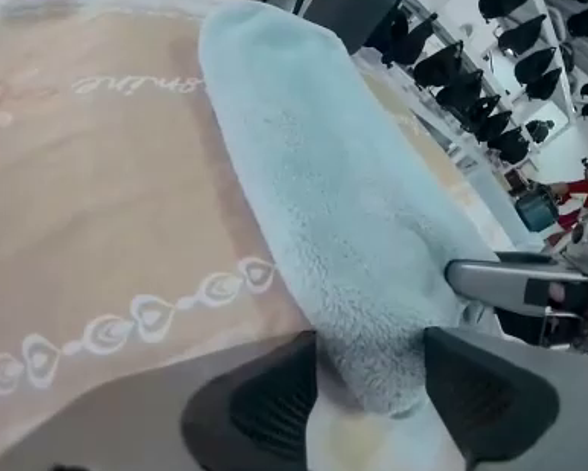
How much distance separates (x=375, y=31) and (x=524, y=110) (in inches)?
83.76

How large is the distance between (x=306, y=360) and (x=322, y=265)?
0.045 metres

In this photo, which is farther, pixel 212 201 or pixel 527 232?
pixel 527 232

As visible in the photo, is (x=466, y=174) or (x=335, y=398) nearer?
(x=335, y=398)

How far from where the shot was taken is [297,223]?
127 millimetres

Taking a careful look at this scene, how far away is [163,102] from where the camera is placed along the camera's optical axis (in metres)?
0.148

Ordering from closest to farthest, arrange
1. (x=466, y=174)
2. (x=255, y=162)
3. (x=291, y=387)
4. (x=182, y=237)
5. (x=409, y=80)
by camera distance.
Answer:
(x=291, y=387) < (x=182, y=237) < (x=255, y=162) < (x=409, y=80) < (x=466, y=174)

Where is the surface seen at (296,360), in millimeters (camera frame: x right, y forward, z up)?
(-1, 77, -43)

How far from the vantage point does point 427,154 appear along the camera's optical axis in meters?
0.323

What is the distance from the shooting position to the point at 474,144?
3.626ft

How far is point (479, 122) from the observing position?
94.7 centimetres

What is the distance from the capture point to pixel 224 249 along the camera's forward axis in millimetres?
122

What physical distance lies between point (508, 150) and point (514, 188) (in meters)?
0.302

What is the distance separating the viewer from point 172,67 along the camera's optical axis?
0.551ft

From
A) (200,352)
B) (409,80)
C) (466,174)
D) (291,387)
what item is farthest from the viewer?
(466,174)

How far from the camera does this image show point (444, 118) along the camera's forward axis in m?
0.983

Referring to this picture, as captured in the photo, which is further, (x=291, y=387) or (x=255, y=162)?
(x=255, y=162)

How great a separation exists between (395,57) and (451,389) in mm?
1015

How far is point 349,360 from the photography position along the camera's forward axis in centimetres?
10.1

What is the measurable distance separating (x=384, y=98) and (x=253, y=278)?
421mm

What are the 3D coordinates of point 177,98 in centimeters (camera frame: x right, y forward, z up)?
(-9.2, 15.5, 9.7)

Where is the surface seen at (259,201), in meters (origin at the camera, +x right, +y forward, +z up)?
(-0.020, 0.135, 0.019)

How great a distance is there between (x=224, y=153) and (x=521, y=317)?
0.272m
